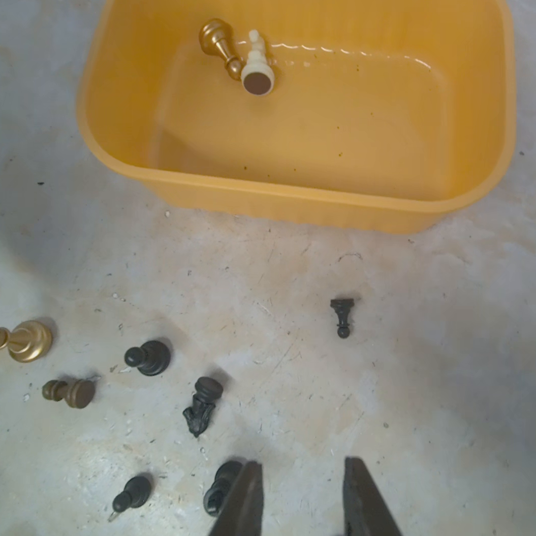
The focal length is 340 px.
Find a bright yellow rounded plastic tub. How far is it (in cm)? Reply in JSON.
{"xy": [376, 140], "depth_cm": 25.2}
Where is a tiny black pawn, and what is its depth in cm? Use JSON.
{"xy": [132, 498], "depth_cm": 19.1}
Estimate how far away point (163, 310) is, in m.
0.229
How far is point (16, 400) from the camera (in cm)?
21.8
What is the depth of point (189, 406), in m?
0.215
